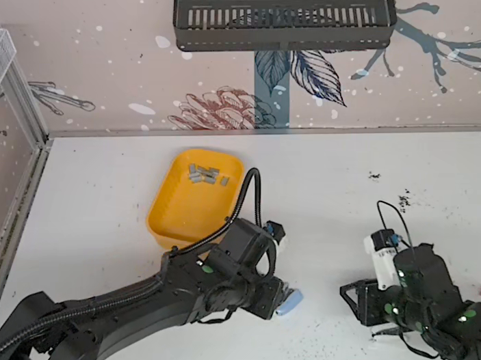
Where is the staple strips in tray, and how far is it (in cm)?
(196, 173), 114.7 cm
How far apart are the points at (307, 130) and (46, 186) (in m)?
0.65
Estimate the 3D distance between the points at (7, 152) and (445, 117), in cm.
106.4
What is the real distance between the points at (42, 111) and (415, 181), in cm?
91.8
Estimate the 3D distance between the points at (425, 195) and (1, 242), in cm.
94.5
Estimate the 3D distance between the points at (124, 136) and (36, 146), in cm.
22.7
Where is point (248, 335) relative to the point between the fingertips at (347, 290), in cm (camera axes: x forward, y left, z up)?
3.6, 17.6, -9.0
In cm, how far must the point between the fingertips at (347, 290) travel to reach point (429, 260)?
23.1
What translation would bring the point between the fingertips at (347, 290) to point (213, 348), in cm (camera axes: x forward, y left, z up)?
2.2, 23.7, -10.9
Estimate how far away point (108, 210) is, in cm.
111.1
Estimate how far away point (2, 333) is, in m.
0.47
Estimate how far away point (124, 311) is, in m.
0.52
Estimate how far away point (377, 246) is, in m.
0.79
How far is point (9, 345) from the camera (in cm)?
42.5
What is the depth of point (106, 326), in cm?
49.0
